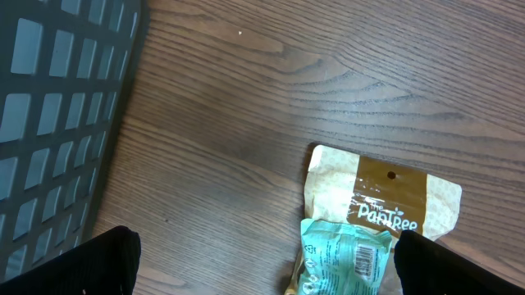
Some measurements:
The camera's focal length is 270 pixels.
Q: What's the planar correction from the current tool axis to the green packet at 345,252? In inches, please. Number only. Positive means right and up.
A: [3, -4]
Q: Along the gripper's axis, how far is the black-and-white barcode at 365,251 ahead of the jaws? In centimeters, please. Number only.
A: 10
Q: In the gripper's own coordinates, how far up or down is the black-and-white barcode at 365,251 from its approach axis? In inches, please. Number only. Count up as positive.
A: -4
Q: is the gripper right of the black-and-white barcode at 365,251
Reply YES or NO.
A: NO
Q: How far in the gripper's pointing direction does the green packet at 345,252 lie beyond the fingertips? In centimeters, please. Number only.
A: 10
